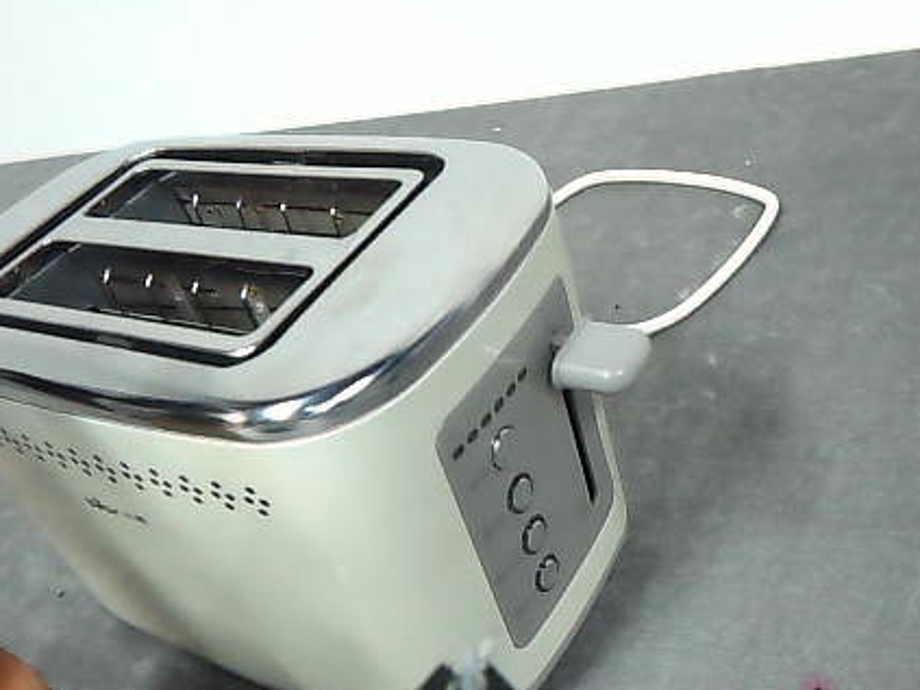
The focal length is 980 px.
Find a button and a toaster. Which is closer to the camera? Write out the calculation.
Button: pixel (520, 490), depth ≈ 32.4 cm
Toaster: pixel (283, 377), depth ≈ 26.8 cm
Compare the depths: 26.8 < 32.4
Closer to the camera: toaster
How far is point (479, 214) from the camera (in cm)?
30.6
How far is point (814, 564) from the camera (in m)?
0.399
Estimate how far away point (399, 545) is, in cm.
29.3
